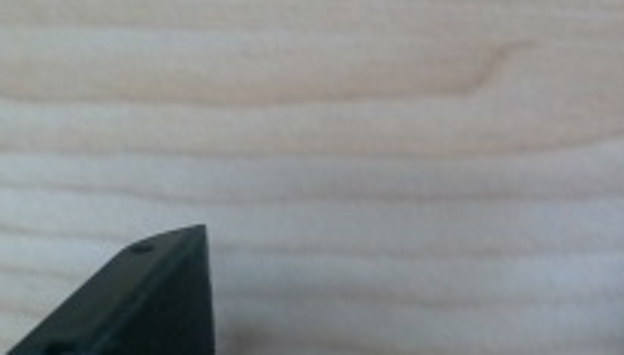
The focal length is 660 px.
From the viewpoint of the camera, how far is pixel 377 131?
0.13 m

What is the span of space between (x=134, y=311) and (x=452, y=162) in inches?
2.78

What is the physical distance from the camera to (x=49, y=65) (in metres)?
0.14

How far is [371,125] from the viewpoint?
128 millimetres

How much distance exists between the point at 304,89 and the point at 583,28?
0.195ft

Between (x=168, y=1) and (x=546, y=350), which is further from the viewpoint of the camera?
(x=168, y=1)

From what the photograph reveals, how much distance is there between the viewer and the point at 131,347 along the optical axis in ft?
0.23

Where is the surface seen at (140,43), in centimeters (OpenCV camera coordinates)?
(-3.4, -2.7, 14.2)

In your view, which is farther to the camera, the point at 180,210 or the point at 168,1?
the point at 168,1

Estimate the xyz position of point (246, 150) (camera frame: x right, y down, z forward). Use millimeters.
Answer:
(-12, -5, 128)

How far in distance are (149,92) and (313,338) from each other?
0.195 feet

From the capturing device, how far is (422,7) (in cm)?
14.1

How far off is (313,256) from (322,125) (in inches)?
1.06

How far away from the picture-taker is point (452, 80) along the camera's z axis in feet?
0.43

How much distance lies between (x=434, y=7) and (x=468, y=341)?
7.2 cm

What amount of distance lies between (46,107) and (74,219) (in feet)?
0.09

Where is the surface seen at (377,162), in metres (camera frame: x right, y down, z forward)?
(0.013, -0.003, 0.124)

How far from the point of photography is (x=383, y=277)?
0.372 feet

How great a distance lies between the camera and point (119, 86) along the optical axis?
0.14 meters

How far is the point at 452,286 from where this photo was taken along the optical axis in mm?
111

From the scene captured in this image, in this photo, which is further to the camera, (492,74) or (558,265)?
(492,74)
